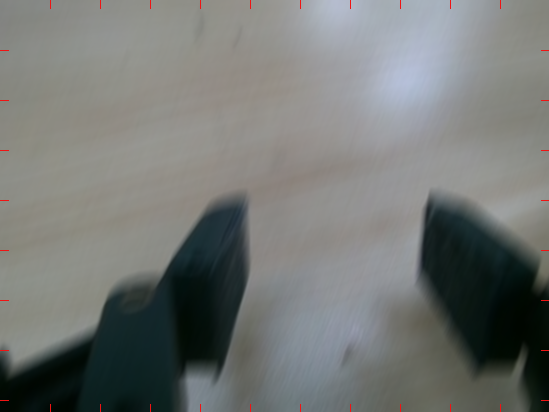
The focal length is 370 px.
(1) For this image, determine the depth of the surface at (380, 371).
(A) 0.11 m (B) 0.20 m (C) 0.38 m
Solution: (A) 0.11 m
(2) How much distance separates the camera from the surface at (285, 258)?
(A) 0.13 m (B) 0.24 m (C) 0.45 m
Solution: (A) 0.13 m
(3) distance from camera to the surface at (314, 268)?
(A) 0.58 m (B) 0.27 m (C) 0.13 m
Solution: (C) 0.13 m
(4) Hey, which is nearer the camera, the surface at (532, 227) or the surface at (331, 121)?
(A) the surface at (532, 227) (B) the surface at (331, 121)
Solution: (A) the surface at (532, 227)
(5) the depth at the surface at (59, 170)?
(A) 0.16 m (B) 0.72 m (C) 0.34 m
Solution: (A) 0.16 m
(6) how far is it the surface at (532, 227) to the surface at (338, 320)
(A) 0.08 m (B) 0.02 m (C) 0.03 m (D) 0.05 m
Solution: (A) 0.08 m
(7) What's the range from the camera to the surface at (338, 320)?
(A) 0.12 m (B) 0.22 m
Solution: (A) 0.12 m
